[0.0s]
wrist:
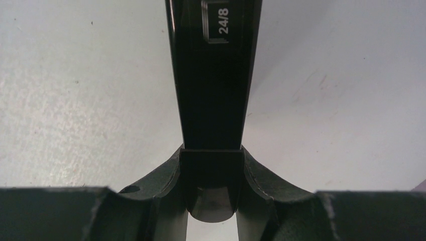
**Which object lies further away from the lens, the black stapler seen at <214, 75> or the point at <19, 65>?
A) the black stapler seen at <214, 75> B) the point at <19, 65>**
B) the point at <19, 65>

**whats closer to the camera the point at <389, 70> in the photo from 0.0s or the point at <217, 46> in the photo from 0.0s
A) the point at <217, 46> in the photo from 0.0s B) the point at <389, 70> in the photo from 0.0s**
A) the point at <217, 46> in the photo from 0.0s

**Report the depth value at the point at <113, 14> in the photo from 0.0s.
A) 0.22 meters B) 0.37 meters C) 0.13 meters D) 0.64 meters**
C) 0.13 meters

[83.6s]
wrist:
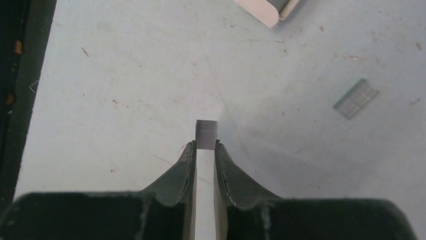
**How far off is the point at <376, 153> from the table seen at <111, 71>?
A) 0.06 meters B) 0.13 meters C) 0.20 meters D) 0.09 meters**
C) 0.20 meters

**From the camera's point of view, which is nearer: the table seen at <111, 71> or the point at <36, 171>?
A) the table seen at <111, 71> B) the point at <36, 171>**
A) the table seen at <111, 71>

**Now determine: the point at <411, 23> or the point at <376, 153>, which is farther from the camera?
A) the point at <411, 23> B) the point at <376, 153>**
B) the point at <376, 153>

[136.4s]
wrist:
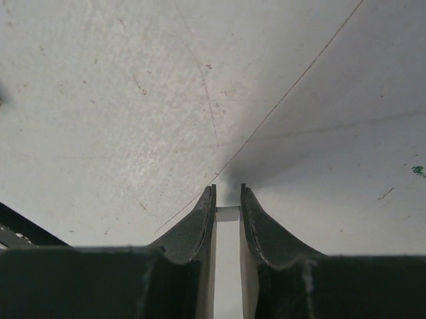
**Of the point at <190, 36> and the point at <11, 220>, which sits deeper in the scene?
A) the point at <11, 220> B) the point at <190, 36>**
A) the point at <11, 220>

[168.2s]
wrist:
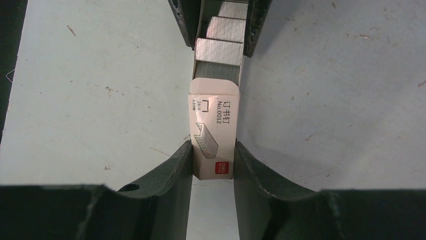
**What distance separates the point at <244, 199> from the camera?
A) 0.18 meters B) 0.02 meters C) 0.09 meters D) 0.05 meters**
C) 0.09 meters

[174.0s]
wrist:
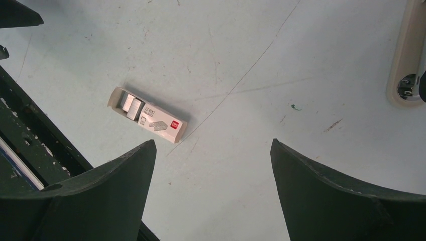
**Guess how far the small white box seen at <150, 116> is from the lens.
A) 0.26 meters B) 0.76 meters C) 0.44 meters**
A) 0.26 meters

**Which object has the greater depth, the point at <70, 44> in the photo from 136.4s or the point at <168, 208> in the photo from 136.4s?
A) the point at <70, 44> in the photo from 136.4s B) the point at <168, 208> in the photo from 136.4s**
B) the point at <168, 208> in the photo from 136.4s

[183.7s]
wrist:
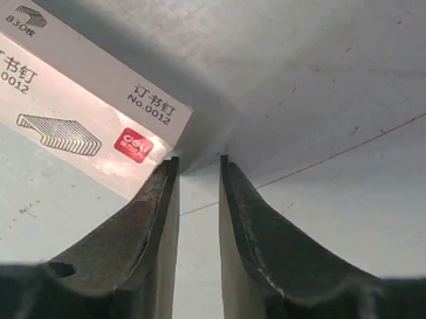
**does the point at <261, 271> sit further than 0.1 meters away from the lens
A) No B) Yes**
A) No

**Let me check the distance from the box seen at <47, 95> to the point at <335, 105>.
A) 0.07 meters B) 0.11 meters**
A) 0.07 meters

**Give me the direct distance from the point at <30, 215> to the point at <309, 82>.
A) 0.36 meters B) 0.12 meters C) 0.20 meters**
B) 0.12 meters

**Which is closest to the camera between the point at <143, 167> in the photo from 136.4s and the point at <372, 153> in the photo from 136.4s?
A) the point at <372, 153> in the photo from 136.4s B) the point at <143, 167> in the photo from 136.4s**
A) the point at <372, 153> in the photo from 136.4s

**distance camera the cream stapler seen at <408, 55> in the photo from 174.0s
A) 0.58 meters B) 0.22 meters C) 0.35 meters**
B) 0.22 meters

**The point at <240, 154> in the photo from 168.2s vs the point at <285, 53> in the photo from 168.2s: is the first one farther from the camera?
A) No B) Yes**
A) No

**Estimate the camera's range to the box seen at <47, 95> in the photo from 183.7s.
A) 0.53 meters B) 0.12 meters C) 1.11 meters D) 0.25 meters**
B) 0.12 meters

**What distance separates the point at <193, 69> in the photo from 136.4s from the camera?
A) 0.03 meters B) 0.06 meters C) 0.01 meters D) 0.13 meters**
D) 0.13 meters

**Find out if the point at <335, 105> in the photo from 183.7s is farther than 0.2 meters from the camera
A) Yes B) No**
B) No

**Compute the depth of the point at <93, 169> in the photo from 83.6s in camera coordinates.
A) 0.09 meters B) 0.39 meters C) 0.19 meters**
C) 0.19 meters

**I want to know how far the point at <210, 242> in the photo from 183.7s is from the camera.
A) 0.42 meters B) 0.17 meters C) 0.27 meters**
B) 0.17 meters

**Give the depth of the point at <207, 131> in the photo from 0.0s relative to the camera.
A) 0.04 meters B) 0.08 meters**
B) 0.08 meters

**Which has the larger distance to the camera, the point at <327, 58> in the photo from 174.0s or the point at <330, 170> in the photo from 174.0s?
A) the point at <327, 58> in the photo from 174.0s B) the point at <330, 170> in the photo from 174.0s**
A) the point at <327, 58> in the photo from 174.0s

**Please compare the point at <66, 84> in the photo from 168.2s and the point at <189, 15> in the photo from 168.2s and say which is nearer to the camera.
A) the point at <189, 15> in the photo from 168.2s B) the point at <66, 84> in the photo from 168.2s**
A) the point at <189, 15> in the photo from 168.2s

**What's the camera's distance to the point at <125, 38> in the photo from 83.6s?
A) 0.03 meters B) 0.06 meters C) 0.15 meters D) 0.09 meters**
C) 0.15 meters

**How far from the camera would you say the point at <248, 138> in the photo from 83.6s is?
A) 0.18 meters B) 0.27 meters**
A) 0.18 meters

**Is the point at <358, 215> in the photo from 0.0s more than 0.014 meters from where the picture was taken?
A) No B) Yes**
B) Yes

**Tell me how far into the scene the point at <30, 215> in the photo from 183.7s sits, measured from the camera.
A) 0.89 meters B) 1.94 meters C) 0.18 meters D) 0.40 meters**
C) 0.18 meters

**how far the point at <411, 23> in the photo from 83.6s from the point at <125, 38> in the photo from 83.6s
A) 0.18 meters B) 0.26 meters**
A) 0.18 meters

